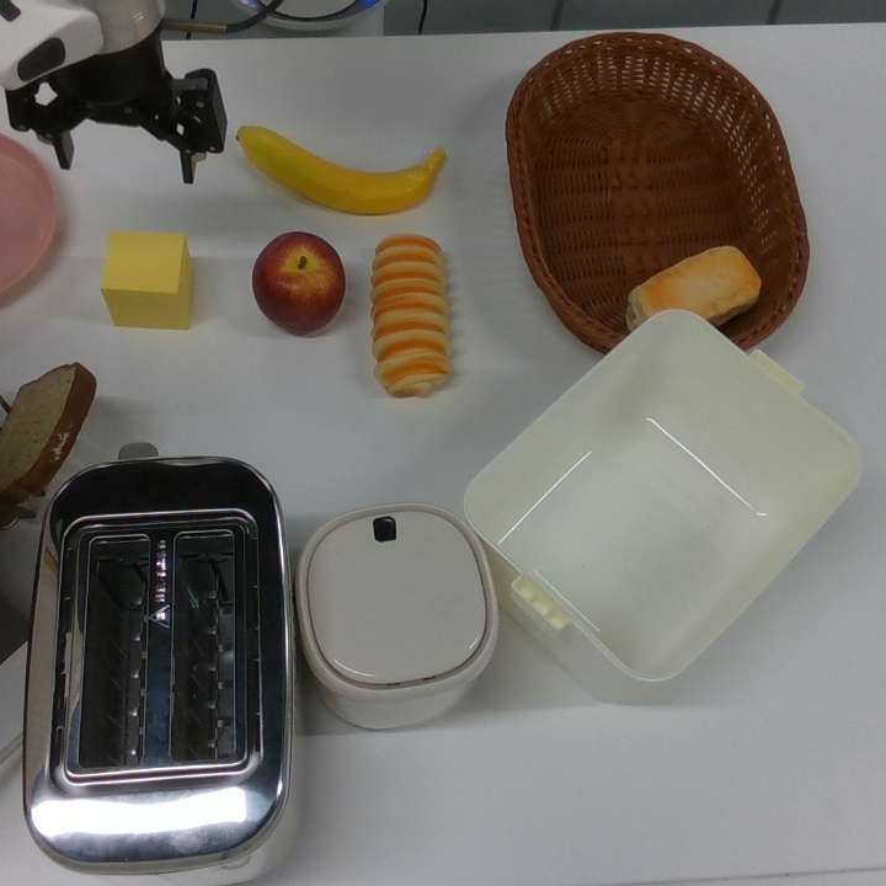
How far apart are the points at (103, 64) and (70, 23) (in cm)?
5.2
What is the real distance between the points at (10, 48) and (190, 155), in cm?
19.6
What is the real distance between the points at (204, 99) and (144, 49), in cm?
6.1
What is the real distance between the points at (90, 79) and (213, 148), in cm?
11.5
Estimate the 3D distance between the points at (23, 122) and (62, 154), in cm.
4.0
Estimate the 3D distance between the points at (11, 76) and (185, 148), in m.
0.172
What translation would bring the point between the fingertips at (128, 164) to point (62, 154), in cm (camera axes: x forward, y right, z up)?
-2.5, -4.3, 0.1
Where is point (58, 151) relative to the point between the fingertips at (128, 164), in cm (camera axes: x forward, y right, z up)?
-2.7, -4.6, 0.2
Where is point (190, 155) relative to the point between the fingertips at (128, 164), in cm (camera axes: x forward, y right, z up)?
-2.6, 5.2, 0.0
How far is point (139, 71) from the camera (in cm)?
71.1
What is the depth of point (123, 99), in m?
0.722
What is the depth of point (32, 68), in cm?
65.0
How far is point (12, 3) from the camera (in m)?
0.637
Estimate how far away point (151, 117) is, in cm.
76.7
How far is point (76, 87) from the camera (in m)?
0.712
